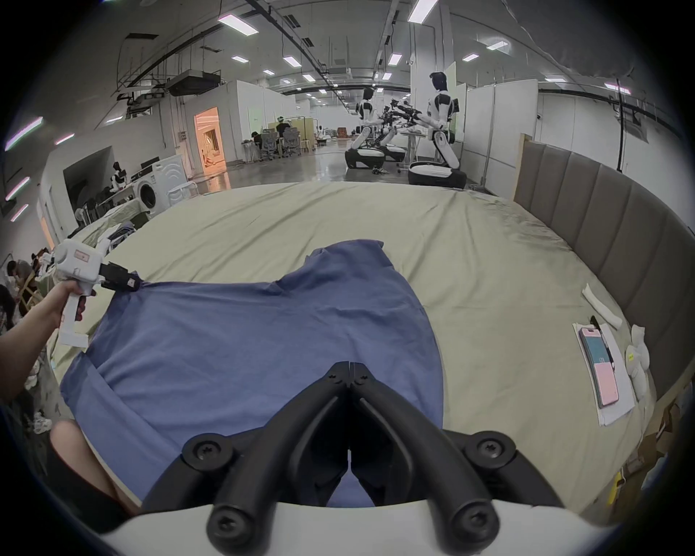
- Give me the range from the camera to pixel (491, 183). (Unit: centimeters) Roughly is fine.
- around 244 cm
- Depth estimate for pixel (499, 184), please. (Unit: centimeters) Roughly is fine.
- around 222 cm
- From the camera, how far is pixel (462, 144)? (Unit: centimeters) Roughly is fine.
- around 306 cm
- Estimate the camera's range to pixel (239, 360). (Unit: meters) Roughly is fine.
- around 0.22 m
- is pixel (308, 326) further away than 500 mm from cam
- no
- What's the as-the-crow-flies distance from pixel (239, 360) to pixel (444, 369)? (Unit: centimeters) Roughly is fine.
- around 25 cm
